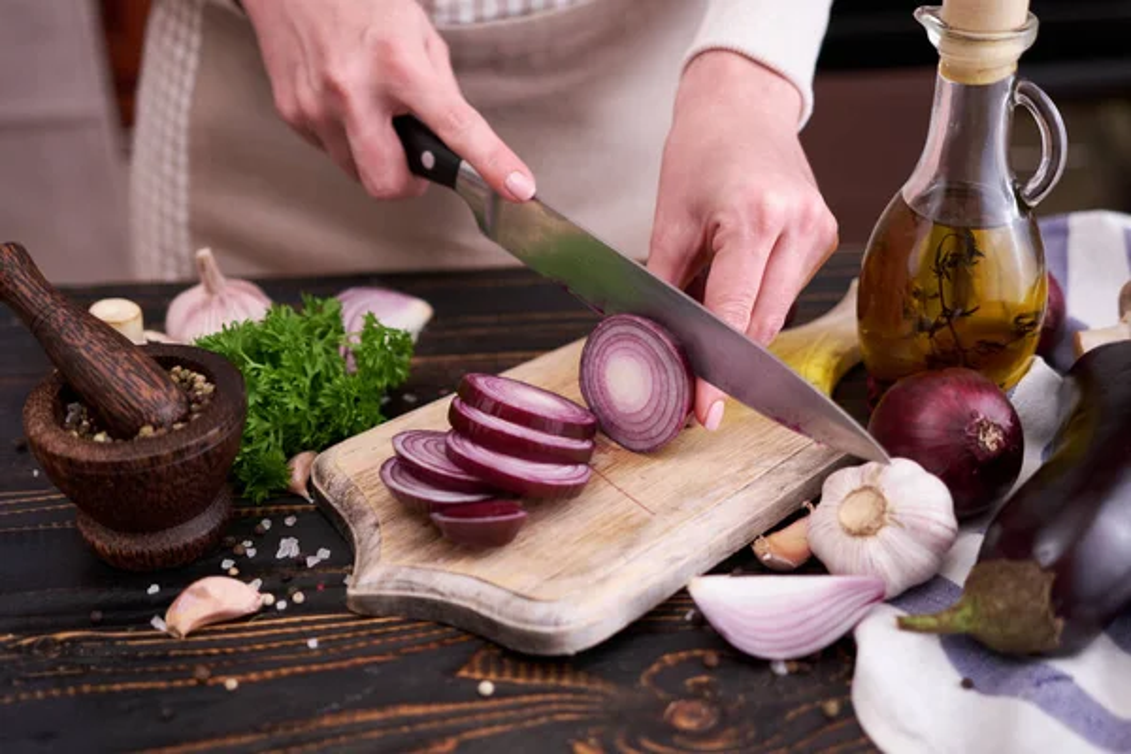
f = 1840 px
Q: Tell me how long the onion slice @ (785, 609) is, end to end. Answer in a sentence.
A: I'd put the onion slice @ (785, 609) at 7.9 centimetres.
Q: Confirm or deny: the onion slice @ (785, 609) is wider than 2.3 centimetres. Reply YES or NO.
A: YES
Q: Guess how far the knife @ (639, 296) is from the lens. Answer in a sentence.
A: It's roughly 89.0 centimetres from the lens.
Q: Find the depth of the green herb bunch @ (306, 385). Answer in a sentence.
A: It's roughly 91.4 centimetres from the lens.
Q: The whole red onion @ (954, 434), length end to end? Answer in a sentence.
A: It's about 6.9 centimetres long.
